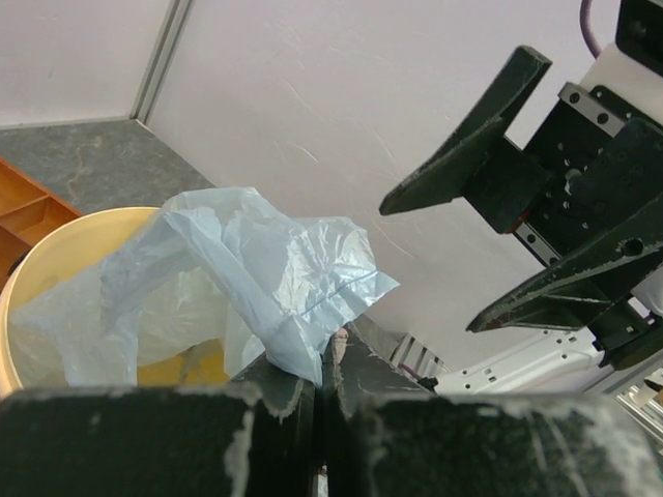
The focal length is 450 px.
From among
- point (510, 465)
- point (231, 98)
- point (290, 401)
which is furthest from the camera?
point (231, 98)

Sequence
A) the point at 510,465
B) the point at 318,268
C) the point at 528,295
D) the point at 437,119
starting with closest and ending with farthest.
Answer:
the point at 510,465
the point at 318,268
the point at 528,295
the point at 437,119

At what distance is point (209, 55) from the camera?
0.86 m

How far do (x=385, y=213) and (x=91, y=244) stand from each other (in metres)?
0.22

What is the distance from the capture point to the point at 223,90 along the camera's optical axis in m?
0.87

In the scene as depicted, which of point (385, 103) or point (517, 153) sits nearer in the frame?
point (517, 153)

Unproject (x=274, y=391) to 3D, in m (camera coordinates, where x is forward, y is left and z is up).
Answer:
(0.075, 0.010, -0.024)

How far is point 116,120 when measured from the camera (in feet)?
2.98

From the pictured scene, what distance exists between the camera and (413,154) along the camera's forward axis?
2.516 ft

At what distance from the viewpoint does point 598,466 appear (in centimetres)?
3.0

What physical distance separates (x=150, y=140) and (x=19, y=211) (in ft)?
1.29

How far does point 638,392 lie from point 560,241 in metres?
1.26

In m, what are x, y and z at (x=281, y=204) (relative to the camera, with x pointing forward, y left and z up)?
(0.897, 0.101, 0.088)

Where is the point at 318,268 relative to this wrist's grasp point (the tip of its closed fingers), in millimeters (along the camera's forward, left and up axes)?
(-55, 0, 15)

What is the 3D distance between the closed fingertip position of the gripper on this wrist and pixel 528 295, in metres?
0.12

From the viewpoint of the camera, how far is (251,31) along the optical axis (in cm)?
81.0

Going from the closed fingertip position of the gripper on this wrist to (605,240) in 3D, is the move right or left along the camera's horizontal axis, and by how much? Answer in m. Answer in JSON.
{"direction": "right", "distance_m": 0.132}

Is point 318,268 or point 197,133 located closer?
point 318,268

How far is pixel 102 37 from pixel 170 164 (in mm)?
239

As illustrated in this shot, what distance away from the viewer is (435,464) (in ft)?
0.10

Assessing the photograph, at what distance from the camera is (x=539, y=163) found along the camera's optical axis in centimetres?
26.6

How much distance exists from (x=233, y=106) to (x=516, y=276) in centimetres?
61.2

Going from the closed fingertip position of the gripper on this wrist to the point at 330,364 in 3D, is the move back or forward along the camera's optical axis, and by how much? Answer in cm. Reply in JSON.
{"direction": "back", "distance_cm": 6.0}

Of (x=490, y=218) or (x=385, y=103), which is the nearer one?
(x=490, y=218)

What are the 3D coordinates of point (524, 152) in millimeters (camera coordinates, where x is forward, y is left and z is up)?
(271, -117, 58)

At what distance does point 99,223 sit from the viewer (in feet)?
1.08

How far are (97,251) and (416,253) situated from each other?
584 millimetres
